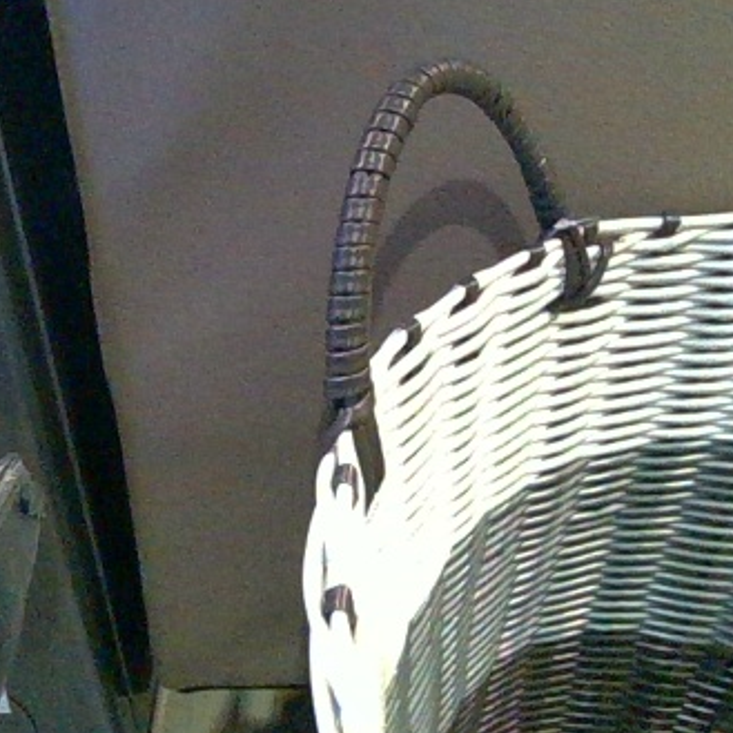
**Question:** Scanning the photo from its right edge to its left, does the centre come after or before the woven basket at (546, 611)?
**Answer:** After

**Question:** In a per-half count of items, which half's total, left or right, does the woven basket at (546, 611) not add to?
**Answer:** Left

